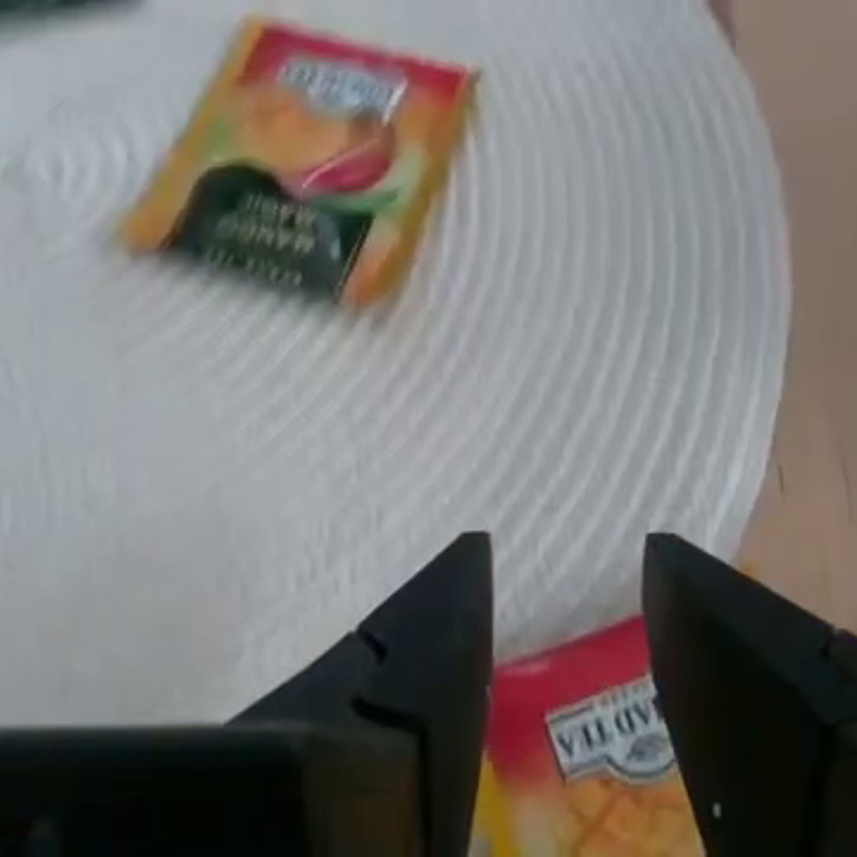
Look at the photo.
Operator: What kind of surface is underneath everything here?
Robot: A round white mat with a ribbed, circular weave lies on a light brown surface.
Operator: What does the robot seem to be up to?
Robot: It seems to be picking up or placing a small packet, as its open jaws are around one.
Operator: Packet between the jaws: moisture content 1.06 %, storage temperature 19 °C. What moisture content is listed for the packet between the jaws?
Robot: 1.06 %
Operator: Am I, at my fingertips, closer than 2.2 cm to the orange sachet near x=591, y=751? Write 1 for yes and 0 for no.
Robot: 0
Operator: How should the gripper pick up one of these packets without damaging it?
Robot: Pinch it gently by an edge so that the thin wrapper doesn't tear or crush what's inside.
